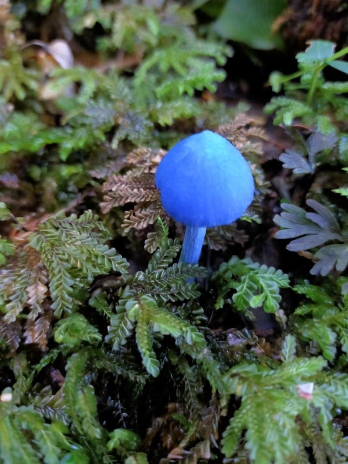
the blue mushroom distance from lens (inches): 5.0
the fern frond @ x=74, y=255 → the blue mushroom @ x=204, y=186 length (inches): 1.9
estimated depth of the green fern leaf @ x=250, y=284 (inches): 6.1
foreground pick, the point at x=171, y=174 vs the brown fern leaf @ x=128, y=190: point at x=171, y=174
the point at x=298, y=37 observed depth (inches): 8.4
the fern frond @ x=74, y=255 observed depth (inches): 6.0
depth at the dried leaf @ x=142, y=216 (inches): 6.5
